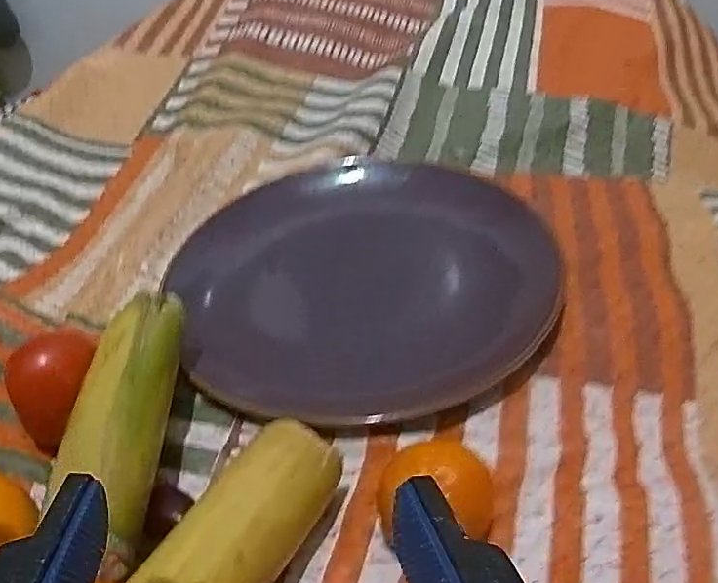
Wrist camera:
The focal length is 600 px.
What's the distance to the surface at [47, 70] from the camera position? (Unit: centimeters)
The depth at the surface at [47, 70] is 146.2 centimeters.
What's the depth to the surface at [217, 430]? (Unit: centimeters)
In camera coordinates, the surface at [217, 430] has a depth of 22.8 centimeters.
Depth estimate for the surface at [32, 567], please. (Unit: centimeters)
The camera is separated from the surface at [32, 567] by 7.3 centimeters.
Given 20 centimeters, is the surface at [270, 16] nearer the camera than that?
no
